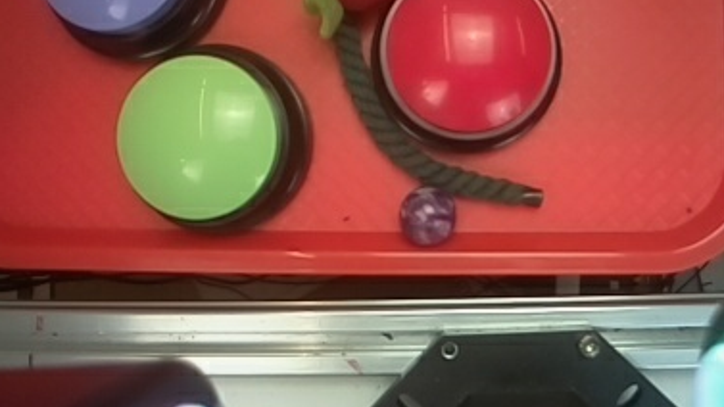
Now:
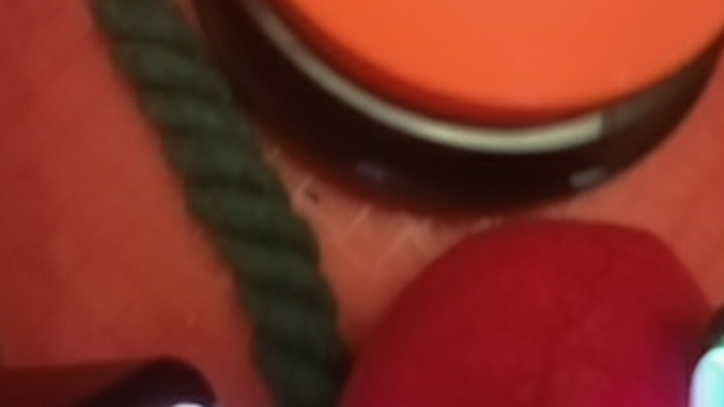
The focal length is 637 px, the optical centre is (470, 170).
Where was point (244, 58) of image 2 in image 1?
out of view
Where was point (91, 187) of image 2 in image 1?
out of view
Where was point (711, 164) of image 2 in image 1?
out of view
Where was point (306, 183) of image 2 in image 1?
out of view
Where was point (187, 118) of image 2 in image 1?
out of view
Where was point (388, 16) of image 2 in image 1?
out of view
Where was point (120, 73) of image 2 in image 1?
out of view
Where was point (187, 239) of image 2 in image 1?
out of view
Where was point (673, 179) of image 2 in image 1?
out of view
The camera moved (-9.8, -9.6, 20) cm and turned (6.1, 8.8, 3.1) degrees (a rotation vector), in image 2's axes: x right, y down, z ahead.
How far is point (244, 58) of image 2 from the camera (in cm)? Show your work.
In image 1: out of view, so can't triangulate
Depth ≈ 8.1 cm
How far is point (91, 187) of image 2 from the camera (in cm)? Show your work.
In image 1: out of view, so can't triangulate
Depth ≈ 9.1 cm
